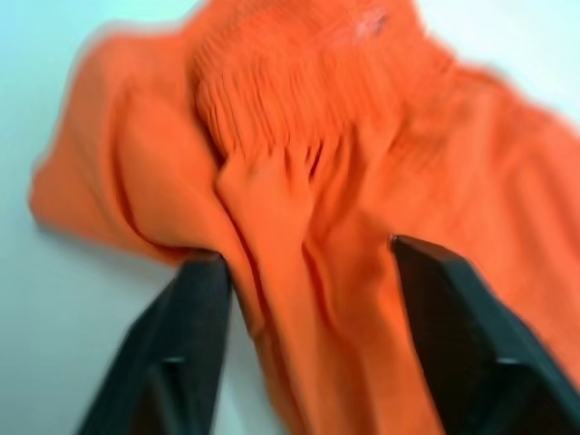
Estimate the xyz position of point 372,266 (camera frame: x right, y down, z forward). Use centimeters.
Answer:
(2.7, 1.5, 10.9)

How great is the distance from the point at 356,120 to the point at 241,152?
48mm

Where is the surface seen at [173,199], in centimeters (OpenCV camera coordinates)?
(-2.8, -0.4, 8.9)

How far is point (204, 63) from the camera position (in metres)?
0.124

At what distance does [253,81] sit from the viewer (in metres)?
0.121

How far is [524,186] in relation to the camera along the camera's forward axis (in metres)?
0.148

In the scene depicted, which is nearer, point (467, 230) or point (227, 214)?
point (227, 214)

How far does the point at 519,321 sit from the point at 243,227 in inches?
2.47

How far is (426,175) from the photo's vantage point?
0.131 metres

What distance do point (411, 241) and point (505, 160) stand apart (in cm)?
9.2

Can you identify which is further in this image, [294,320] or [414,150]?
[414,150]

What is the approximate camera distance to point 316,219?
116 mm

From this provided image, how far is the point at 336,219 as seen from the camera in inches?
4.64

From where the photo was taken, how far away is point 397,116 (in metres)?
0.143

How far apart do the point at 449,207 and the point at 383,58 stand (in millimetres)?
68

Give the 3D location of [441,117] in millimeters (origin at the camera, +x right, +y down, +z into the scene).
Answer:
(65, -41, 148)

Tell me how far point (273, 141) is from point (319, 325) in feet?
0.196

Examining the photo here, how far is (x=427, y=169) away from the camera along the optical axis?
0.133 meters

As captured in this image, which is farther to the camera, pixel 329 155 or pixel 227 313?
pixel 329 155

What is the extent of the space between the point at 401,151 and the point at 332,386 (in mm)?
87

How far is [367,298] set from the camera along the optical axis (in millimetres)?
104
